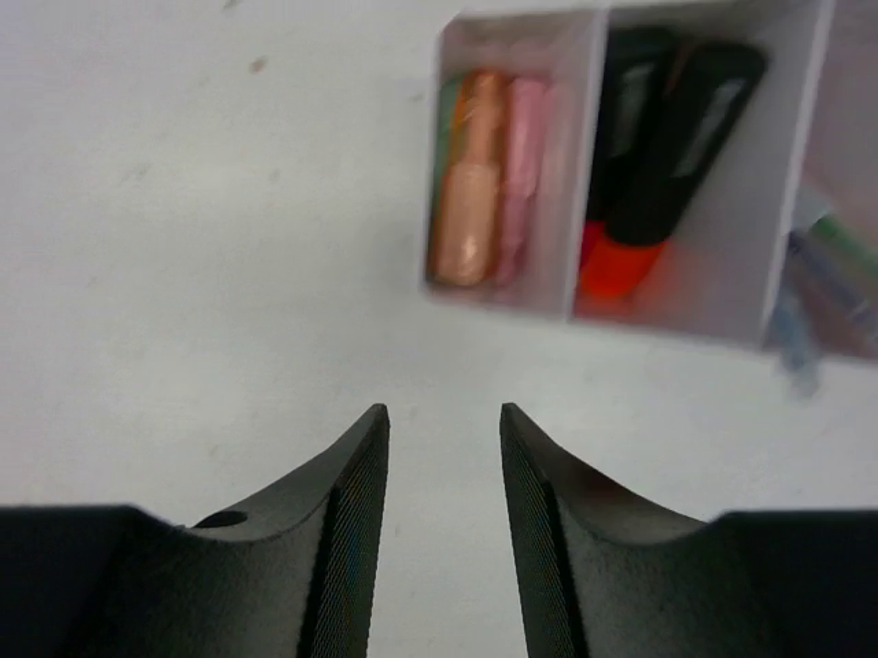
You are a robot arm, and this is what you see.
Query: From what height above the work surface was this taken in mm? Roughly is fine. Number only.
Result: 258
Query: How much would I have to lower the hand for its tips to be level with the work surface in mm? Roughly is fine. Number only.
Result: 116
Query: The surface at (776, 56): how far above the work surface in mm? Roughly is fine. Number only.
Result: 91
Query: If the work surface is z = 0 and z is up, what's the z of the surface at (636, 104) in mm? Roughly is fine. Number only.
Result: 69
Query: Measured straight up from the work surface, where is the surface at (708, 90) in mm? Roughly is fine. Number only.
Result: 84
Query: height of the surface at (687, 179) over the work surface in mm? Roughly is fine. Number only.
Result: 64
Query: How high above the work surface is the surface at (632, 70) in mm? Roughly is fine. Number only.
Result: 77
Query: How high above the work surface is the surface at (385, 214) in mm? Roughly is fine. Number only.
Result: 0
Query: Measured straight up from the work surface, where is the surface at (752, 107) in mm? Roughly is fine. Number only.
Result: 82
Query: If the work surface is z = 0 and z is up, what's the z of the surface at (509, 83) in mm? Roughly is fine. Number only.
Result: 44
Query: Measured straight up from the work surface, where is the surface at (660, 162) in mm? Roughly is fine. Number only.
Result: 65
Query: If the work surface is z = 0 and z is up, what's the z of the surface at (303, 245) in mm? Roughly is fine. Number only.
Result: 0
